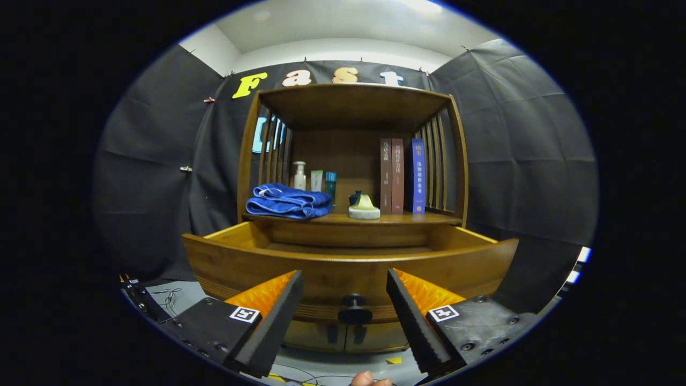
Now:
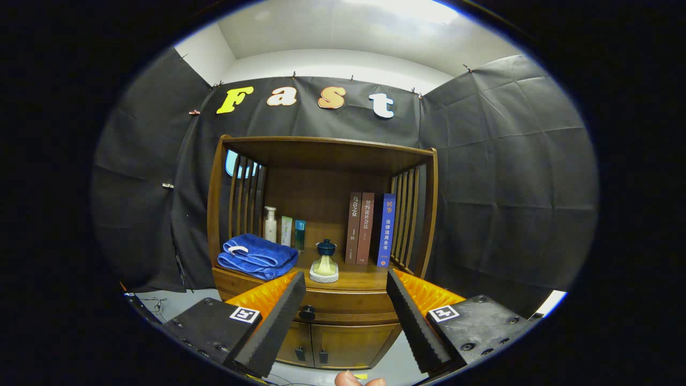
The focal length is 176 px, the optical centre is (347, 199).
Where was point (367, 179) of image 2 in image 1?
[393, 134]
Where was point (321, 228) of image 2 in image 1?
[350, 183]
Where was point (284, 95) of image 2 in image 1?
[299, 76]
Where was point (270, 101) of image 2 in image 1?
[285, 82]
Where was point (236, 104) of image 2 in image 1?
[251, 88]
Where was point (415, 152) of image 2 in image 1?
[434, 95]
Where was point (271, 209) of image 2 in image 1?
[300, 163]
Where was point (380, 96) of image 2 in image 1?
[391, 73]
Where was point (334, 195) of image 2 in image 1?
[361, 152]
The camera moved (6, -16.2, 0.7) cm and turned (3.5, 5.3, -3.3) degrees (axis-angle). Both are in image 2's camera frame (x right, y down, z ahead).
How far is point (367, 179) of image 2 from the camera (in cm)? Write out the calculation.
Match in image 1: (393, 134)
Lens distortion: too large to triangulate
Estimated depth ~ 72.8 cm
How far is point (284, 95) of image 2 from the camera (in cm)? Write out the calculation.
Match in image 1: (299, 76)
Lens distortion: too large to triangulate
Estimated depth ~ 100.9 cm
